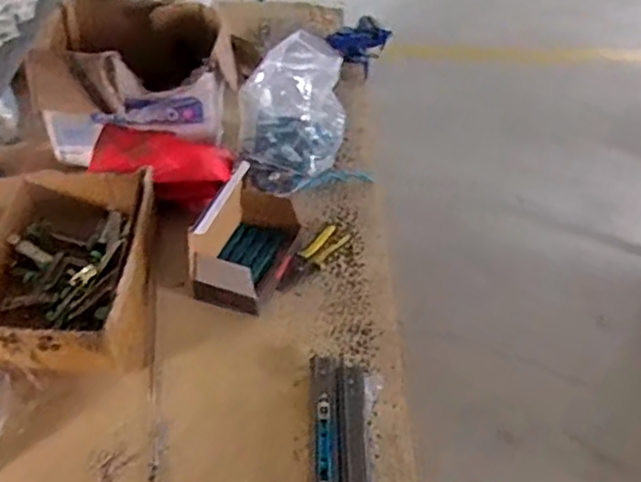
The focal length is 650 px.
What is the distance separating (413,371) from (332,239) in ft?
3.376

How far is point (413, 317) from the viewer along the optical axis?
2113mm

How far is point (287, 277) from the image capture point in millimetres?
1047

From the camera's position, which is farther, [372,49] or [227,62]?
[372,49]

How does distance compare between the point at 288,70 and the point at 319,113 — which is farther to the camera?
the point at 319,113

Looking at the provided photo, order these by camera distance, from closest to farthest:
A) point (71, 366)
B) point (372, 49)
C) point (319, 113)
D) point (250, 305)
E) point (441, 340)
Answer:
point (71, 366)
point (250, 305)
point (319, 113)
point (372, 49)
point (441, 340)

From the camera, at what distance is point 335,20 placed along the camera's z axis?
5.798 ft

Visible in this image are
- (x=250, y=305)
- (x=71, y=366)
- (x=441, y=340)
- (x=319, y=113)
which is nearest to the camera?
(x=71, y=366)

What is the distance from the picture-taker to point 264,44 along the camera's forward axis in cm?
170.2

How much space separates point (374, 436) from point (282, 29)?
1195 millimetres

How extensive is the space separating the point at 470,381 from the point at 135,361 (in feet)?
4.663

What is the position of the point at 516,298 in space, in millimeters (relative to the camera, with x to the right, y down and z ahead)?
(678, 198, 2250)

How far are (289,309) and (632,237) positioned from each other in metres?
1.783

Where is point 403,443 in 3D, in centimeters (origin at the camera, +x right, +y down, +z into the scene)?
(10.8, 26.4, 84.8)

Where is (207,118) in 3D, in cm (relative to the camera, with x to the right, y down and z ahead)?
(-20.5, -22.1, 118.2)

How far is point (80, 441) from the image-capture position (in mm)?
838

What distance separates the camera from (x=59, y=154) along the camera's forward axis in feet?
4.039

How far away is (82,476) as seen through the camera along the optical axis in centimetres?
80.1

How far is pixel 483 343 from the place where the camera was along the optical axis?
217.3 centimetres

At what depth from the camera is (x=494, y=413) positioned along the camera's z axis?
6.502 ft

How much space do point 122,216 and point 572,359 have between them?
166.5 centimetres

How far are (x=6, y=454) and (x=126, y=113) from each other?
596 mm

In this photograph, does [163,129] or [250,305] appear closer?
[250,305]
